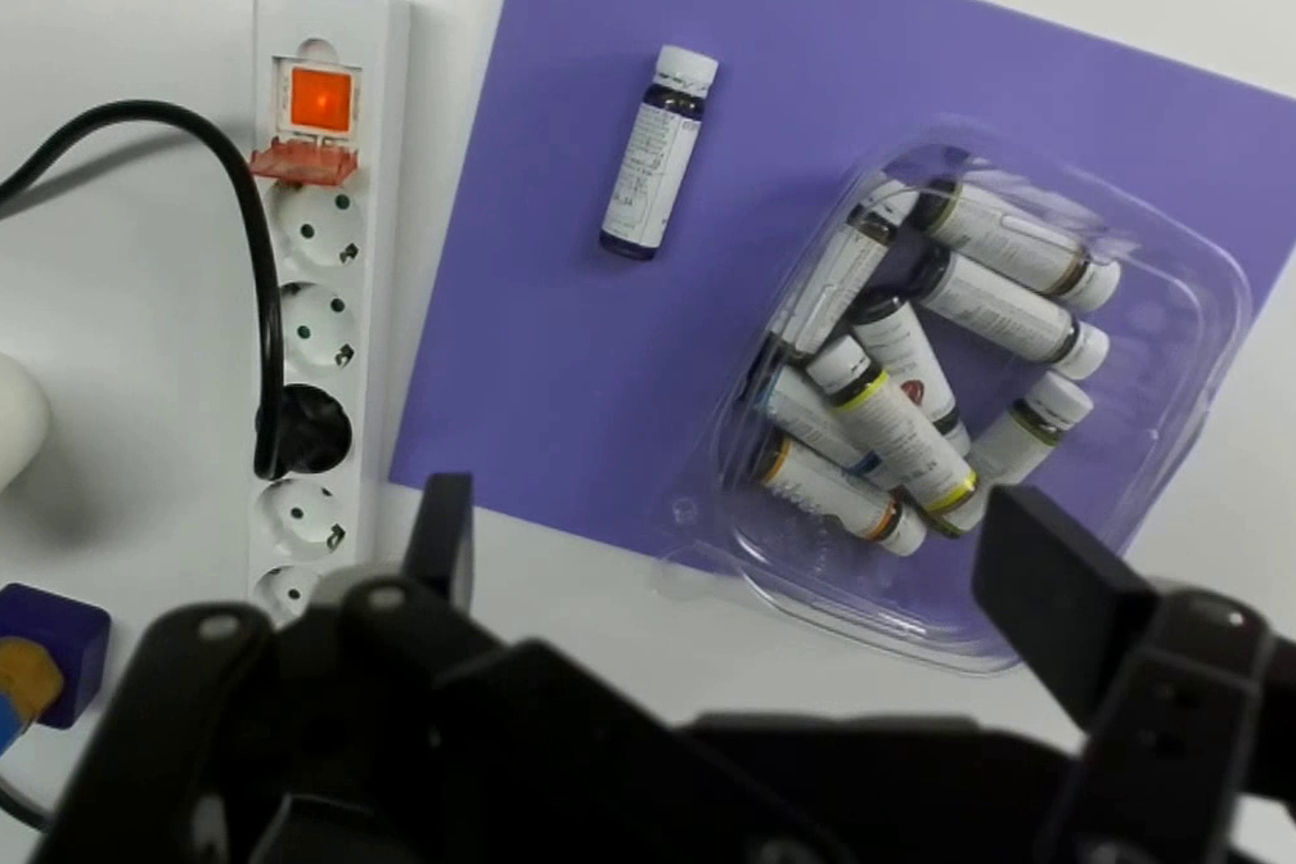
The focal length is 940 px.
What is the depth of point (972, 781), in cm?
8.9
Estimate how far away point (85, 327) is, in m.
0.419
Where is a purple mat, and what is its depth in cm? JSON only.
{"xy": [549, 363], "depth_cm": 40.9}
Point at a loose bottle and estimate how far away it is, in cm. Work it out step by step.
Pixel: (652, 151)
Edge pixels: (624, 252), (691, 52)
Size in the image = √((691 - 624)² + (252 - 52)²) = 211 px
Actual size ≈ 7.6 cm
Depth = focal length × actual size / size in the image = 940 × 7.6 / 211 = 33.9 cm
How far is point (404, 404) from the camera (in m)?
0.420
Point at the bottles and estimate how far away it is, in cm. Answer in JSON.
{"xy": [896, 440], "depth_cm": 37.3}
